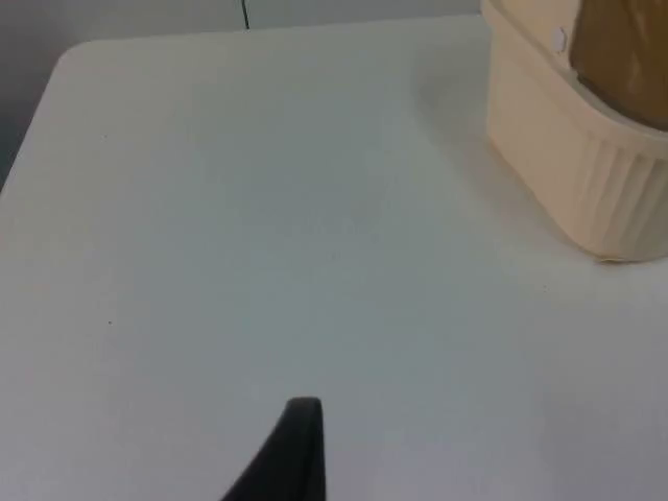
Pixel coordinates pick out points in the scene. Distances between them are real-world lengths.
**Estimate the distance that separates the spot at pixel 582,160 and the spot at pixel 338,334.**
approximately 210 millimetres

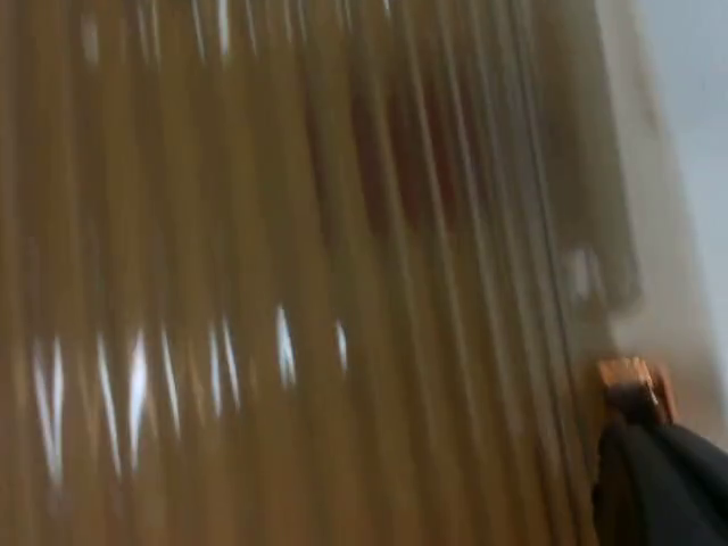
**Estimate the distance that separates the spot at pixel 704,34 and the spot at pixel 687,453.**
approximately 228 millimetres

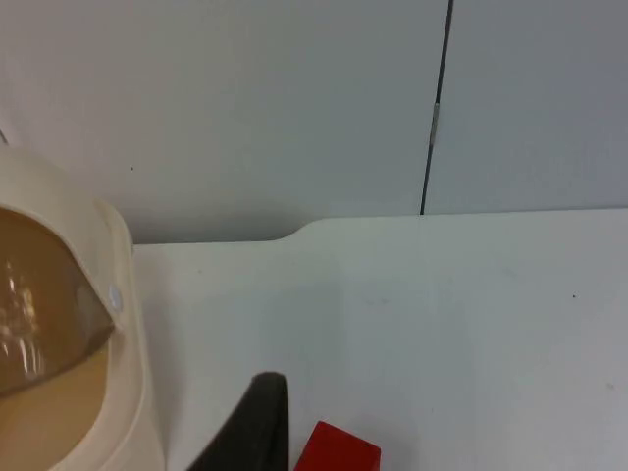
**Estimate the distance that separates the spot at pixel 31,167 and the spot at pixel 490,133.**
approximately 384 millimetres

